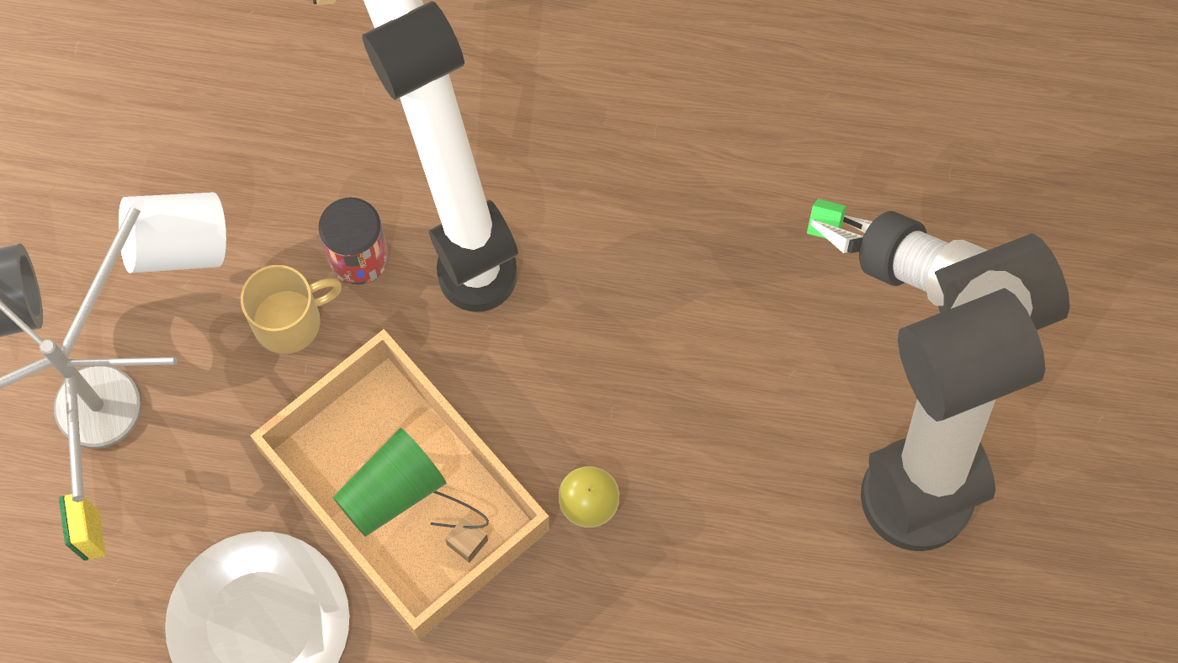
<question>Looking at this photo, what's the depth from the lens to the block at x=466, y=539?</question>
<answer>2.2 metres.</answer>
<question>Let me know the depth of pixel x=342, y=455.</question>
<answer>2.3 metres.</answer>
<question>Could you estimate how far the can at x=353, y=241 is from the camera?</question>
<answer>2.3 metres.</answer>
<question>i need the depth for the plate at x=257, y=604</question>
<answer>2.2 metres.</answer>
